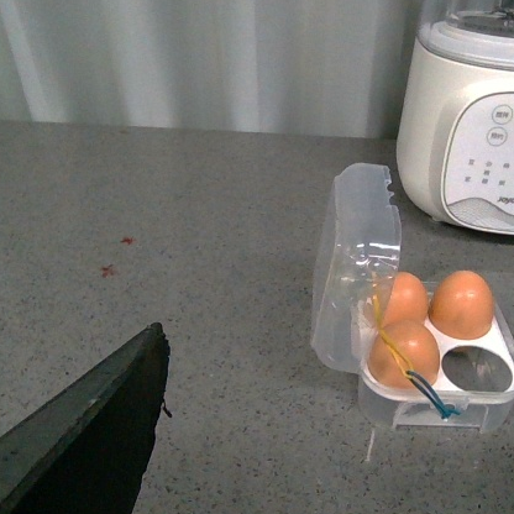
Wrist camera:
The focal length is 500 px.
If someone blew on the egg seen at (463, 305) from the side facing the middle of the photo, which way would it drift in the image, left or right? right
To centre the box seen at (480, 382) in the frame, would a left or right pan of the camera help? right
